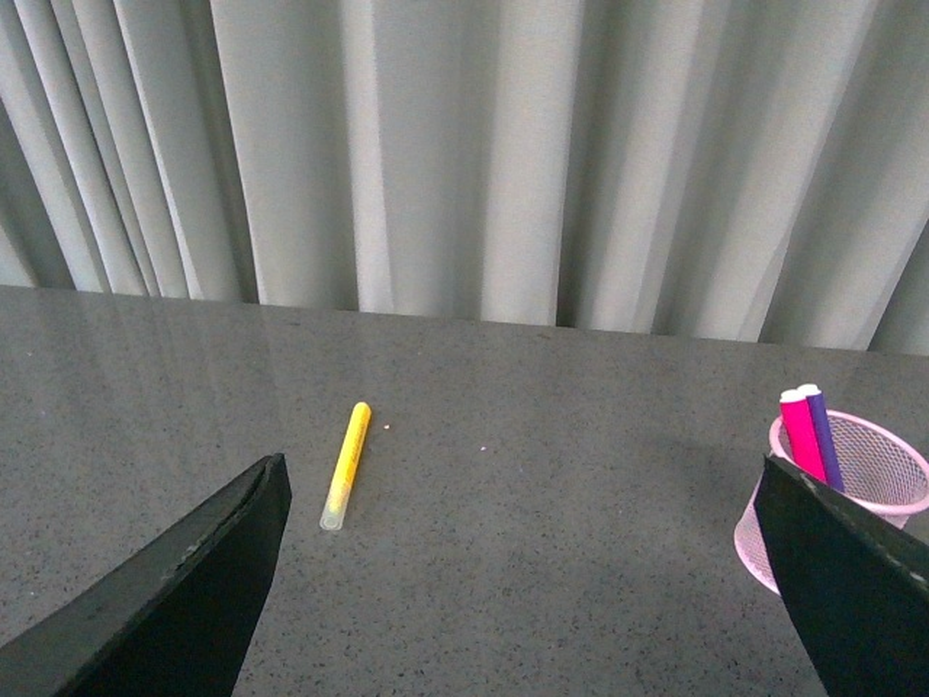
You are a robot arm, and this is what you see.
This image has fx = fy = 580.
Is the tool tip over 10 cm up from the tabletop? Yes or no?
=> Yes
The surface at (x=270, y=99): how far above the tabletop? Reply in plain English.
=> Measured up from the tabletop, the surface at (x=270, y=99) is at 23.5 cm.
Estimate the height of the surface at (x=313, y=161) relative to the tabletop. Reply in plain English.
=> Relative to the tabletop, the height of the surface at (x=313, y=161) is 17.2 cm.
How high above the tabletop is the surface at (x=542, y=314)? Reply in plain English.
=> Relative to the tabletop, the height of the surface at (x=542, y=314) is 1.7 cm.
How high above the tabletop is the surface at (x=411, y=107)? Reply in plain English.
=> Relative to the tabletop, the height of the surface at (x=411, y=107) is 23.4 cm.
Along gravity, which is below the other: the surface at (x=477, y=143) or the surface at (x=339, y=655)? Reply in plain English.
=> The one that's lower is the surface at (x=339, y=655).
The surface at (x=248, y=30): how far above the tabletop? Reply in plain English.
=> Relative to the tabletop, the height of the surface at (x=248, y=30) is 29.4 cm.
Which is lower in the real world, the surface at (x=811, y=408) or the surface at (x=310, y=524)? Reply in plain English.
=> The one that's lower is the surface at (x=310, y=524).
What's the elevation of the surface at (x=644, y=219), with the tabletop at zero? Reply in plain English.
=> The surface at (x=644, y=219) is 13.7 cm above the tabletop.
